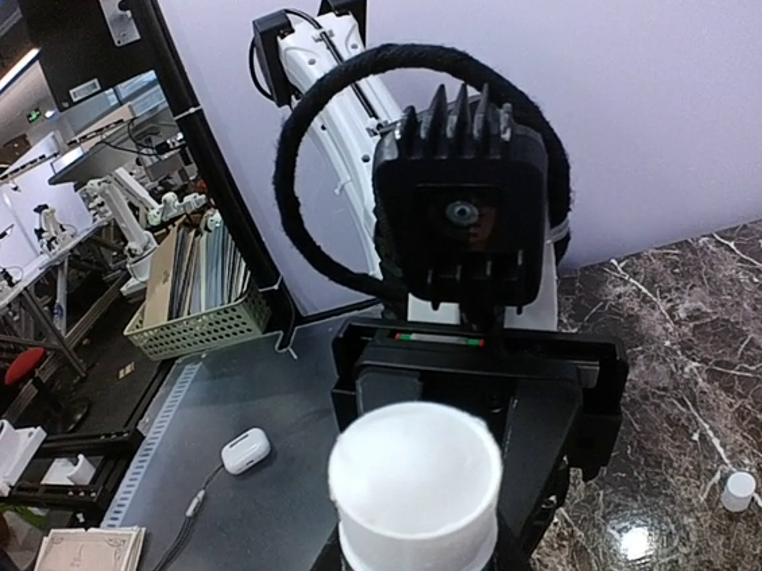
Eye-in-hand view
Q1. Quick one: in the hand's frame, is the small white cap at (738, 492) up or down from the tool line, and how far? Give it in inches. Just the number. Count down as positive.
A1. 6.2

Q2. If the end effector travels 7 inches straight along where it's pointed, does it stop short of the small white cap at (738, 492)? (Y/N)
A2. N.

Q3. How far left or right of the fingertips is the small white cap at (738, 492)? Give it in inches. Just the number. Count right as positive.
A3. 9.1

